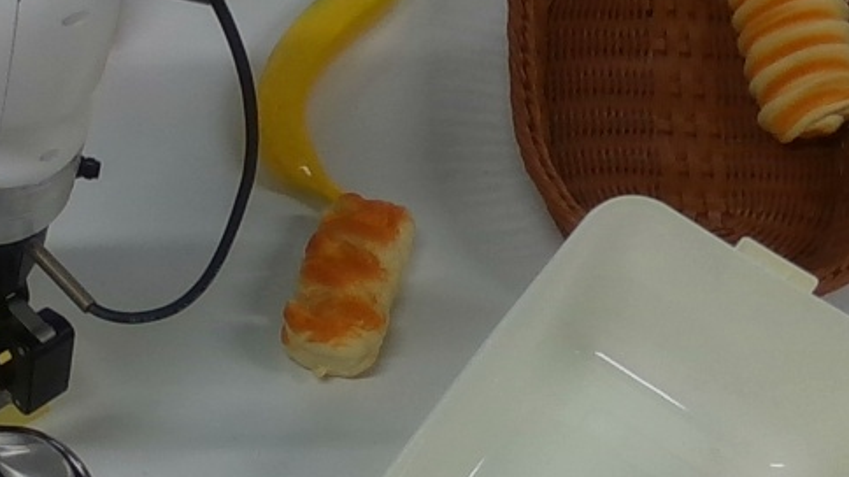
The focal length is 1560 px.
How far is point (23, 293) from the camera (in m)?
0.748
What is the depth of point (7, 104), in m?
0.584
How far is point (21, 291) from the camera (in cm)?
74.6
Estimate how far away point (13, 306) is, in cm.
74.8
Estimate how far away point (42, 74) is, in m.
0.574
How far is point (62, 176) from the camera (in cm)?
65.6
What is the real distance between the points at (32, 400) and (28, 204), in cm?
14.2
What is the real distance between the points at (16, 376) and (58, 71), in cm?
21.7
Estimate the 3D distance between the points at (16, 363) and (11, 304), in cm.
2.9
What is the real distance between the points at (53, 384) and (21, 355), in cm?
4.8
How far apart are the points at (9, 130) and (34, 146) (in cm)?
2.1
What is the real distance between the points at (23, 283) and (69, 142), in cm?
11.8
